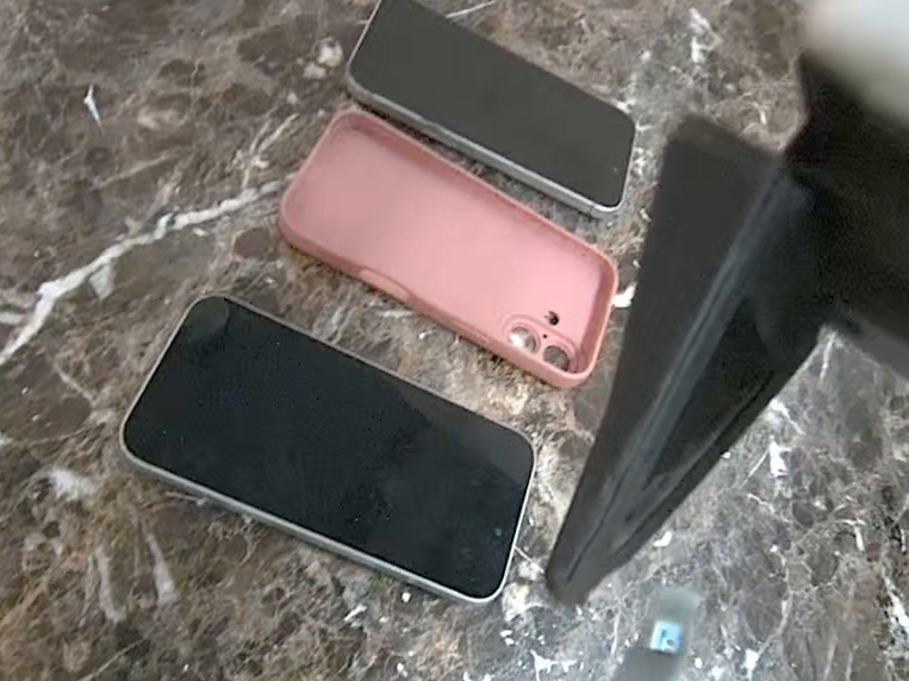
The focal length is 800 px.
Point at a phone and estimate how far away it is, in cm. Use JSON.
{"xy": [279, 425], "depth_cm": 29.9}
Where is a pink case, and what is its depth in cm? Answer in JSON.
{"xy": [381, 207], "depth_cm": 35.7}
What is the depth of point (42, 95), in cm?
32.1
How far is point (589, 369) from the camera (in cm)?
35.8
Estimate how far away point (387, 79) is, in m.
0.382
